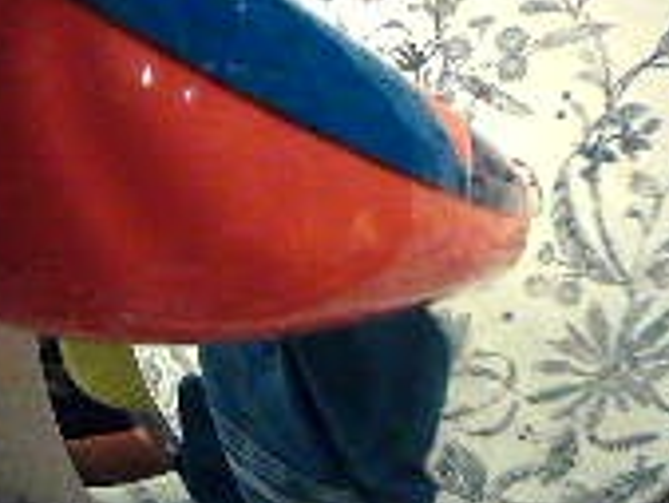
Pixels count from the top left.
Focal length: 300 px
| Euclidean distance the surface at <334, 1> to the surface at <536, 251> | 27.9 centimeters |
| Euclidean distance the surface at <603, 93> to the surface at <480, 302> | 15.4 centimeters |
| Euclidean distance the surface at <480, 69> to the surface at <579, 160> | 9.0 centimeters |
